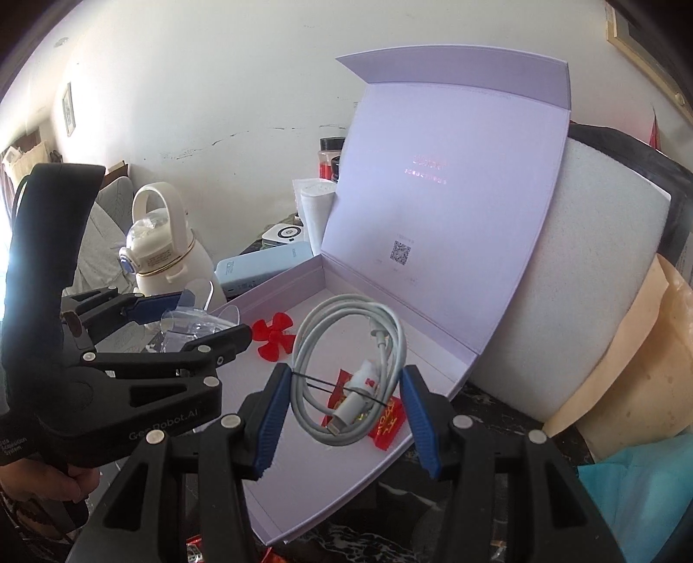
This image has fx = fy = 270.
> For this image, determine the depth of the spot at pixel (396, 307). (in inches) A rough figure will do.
10 inches
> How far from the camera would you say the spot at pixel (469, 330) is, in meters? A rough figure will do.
0.21 meters
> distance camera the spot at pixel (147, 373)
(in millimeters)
93 millimeters
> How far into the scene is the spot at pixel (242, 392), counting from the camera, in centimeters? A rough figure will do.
25 centimeters
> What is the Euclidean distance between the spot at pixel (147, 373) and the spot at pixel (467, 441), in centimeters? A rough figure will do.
13 centimeters
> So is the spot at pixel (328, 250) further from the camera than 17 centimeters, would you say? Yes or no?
yes
